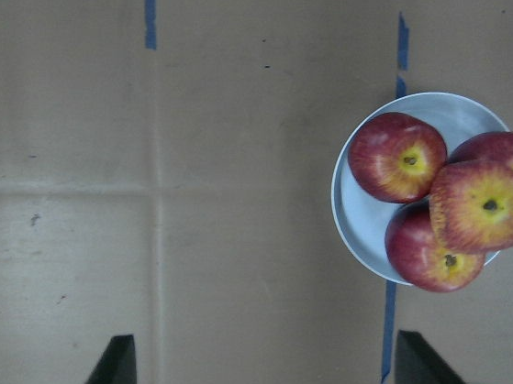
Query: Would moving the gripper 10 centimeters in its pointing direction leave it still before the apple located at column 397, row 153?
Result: yes
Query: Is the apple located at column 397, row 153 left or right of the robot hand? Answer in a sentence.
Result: Compared with the jaws, the apple located at column 397, row 153 is off to the right.
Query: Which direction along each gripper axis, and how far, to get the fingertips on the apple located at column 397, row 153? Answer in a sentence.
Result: It's 11.7 centimeters to the right, 6.9 centimeters up and 18.2 centimeters forward in the gripper's frame.
